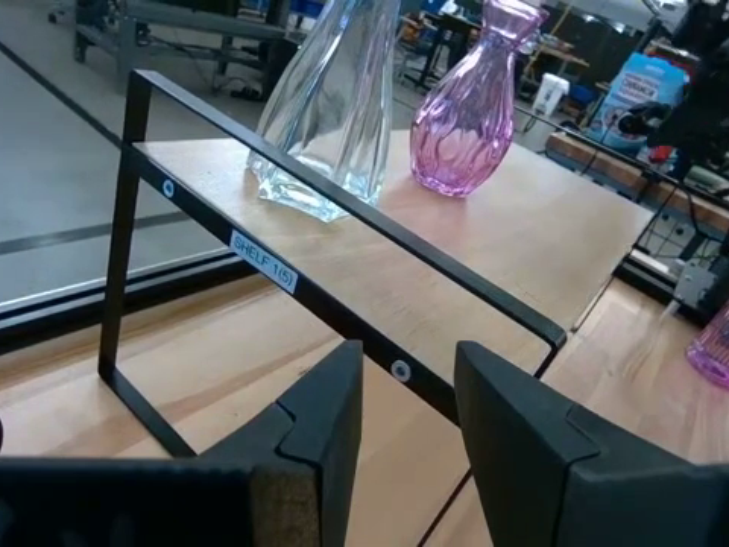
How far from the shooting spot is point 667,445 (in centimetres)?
40.6

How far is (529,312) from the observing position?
0.454 ft

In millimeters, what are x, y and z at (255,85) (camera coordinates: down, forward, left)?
(-1392, 3665, 806)

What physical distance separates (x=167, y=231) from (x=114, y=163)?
2.029 feet

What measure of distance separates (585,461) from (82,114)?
10.271 ft

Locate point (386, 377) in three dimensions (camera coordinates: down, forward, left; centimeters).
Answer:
(7.8, 37.0, -1.7)

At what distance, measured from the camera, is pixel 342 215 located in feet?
0.738

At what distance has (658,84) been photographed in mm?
1651

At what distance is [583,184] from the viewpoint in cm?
45.2

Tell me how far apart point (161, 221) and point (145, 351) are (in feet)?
6.084

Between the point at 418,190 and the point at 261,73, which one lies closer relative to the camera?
the point at 418,190

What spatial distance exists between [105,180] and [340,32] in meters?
2.261

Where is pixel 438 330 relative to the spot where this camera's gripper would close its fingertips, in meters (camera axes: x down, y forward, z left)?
(0.001, 0.068, -0.015)

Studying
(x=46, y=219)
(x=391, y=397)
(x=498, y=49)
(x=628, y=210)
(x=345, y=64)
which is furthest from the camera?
(x=46, y=219)

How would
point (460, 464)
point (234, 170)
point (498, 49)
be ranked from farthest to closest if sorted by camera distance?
point (460, 464), point (498, 49), point (234, 170)

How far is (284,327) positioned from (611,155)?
162.3 cm

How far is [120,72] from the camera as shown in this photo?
3166 mm

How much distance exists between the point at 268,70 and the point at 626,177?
2.746 meters

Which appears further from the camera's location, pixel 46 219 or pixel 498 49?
pixel 46 219

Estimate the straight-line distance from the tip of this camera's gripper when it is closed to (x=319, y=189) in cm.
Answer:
8.1

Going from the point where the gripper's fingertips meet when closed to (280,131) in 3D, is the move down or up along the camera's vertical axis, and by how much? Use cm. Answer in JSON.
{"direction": "up", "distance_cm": 8.1}

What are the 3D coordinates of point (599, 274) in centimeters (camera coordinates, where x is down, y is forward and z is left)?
(0.0, 27.2, -13.1)

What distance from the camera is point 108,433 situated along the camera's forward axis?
26.4 centimetres

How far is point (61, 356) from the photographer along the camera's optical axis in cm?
29.8

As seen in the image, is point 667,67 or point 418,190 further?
point 667,67

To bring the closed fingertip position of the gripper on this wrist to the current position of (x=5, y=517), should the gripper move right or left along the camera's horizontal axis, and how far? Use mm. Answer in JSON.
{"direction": "left", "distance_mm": 37}

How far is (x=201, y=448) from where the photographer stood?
0.272 metres
